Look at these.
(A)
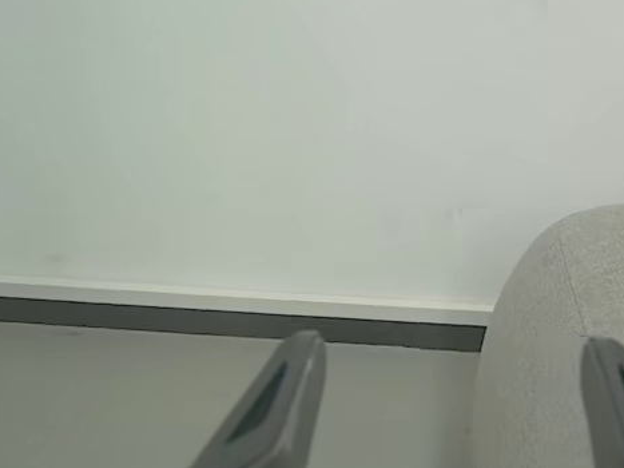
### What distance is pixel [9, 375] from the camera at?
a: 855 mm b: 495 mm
a

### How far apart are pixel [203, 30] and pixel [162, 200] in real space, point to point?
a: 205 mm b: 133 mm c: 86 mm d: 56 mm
a

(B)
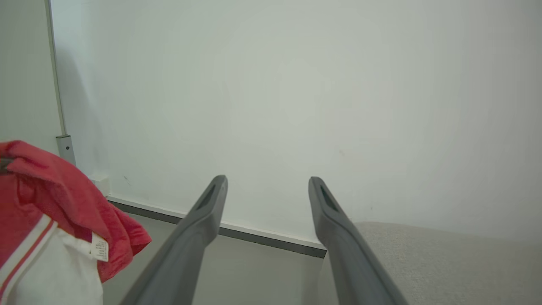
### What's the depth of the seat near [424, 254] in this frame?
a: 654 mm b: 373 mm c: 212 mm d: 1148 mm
b

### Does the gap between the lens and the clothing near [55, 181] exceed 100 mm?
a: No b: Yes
b

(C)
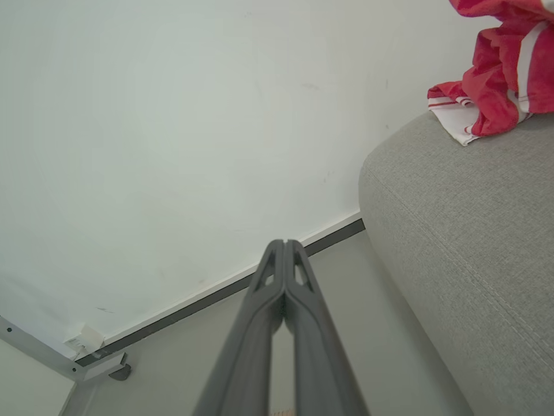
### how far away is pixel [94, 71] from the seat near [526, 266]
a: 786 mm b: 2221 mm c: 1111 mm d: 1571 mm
a

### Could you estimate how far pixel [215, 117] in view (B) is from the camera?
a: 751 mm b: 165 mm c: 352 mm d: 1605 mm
a

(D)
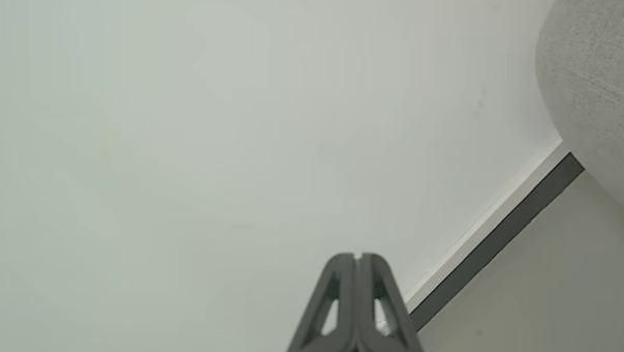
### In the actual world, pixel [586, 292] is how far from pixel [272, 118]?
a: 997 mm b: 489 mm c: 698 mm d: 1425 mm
b

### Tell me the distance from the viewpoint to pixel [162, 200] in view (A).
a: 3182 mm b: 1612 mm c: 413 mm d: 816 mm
d

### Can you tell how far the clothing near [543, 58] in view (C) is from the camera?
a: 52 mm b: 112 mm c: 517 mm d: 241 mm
d

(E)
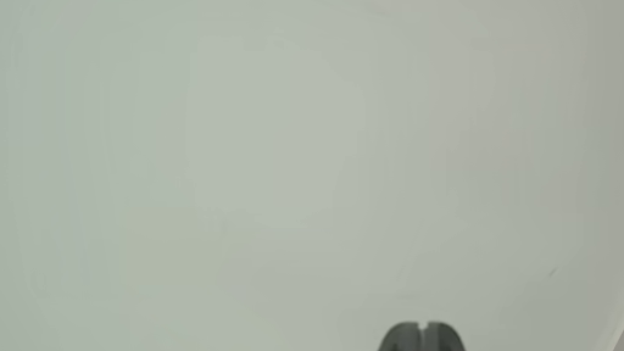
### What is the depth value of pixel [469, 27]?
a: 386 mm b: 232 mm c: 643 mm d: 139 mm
c

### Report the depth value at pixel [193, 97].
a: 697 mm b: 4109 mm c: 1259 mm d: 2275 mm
a

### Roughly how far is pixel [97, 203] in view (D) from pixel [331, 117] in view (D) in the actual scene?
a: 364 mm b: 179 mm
a

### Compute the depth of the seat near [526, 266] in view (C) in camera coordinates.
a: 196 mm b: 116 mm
a

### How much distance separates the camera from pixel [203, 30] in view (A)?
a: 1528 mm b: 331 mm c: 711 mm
c

